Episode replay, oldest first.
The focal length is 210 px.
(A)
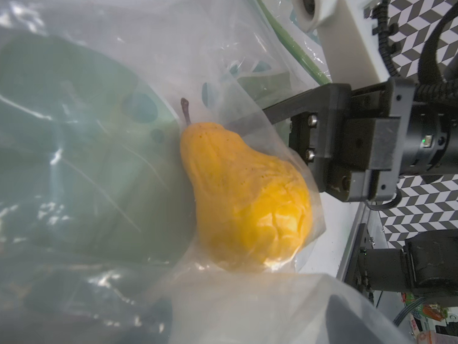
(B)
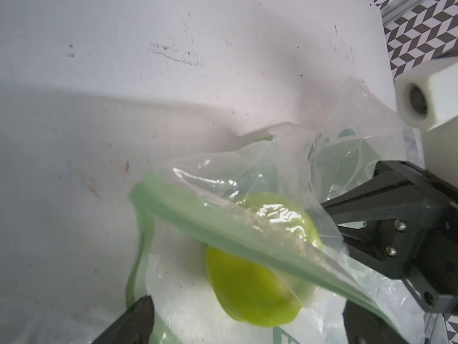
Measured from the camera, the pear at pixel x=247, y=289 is 12 cm away.
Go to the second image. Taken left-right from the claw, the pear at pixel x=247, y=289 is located 1 cm to the right.
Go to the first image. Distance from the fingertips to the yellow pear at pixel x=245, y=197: 4 cm.
